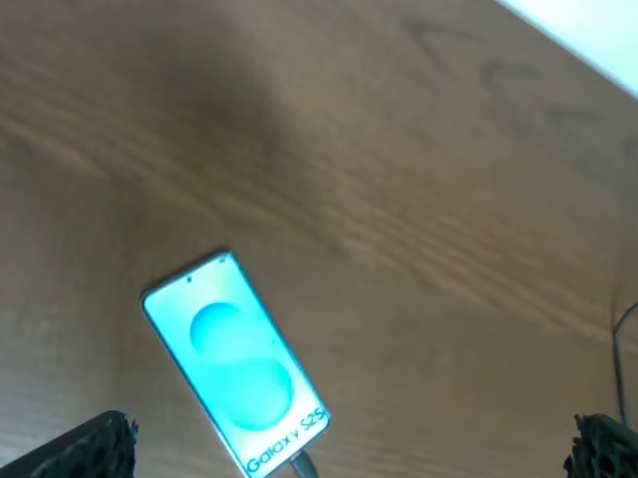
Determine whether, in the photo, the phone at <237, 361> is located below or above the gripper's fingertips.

Above.

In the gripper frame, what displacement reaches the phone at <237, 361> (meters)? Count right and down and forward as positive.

-0.078, 0.127, 0.196

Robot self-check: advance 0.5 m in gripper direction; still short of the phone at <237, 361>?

No.

